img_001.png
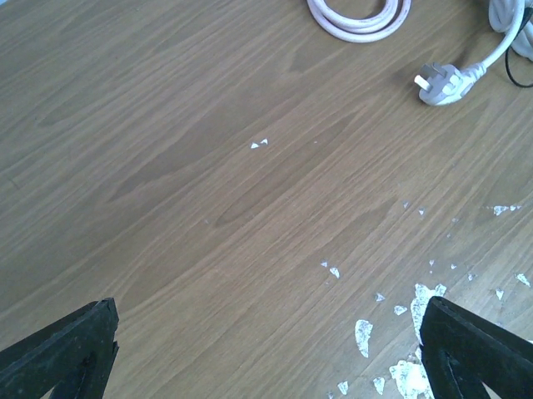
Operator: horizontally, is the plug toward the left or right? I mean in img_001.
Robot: Right.
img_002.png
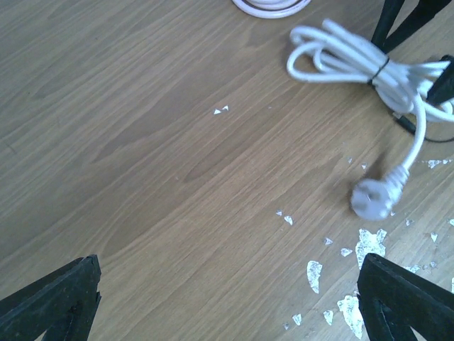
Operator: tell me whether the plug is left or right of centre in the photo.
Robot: Right.
